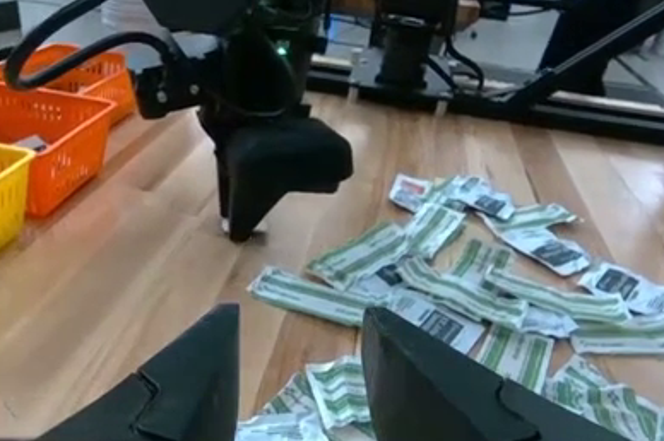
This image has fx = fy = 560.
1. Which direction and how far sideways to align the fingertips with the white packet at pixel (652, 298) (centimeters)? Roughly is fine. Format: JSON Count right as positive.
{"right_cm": 26}
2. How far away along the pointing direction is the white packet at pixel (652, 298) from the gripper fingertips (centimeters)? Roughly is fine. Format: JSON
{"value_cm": 24}
